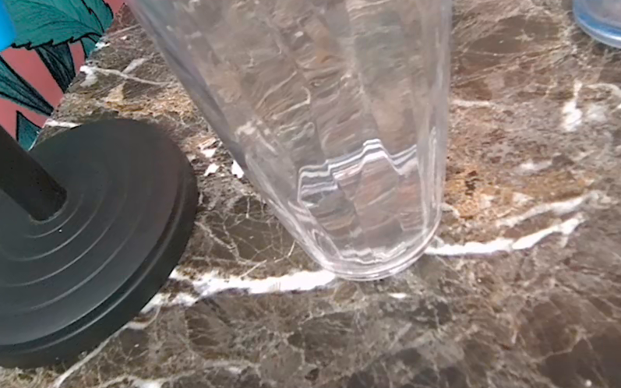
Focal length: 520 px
farthest of point (135, 52) and point (128, 316) = point (135, 52)
pixel of the black round-based stand = (68, 244)
